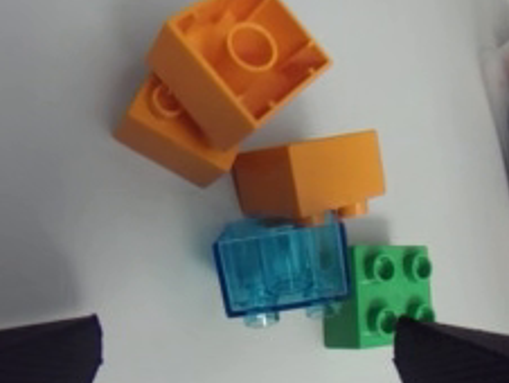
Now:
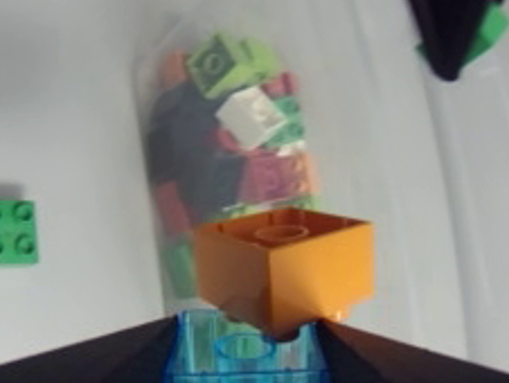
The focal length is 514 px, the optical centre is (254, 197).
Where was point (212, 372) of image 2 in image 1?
moved
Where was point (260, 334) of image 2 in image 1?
moved
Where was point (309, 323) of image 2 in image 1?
on the gripper
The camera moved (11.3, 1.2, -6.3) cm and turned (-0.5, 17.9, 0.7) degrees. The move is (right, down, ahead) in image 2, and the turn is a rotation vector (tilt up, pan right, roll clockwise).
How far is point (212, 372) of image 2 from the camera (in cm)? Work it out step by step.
Match in image 1: it moved, so can't triangulate
Depth ~ 9.6 cm
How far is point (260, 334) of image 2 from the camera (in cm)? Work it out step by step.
Match in image 1: it moved, so can't triangulate
Depth ~ 10.1 cm
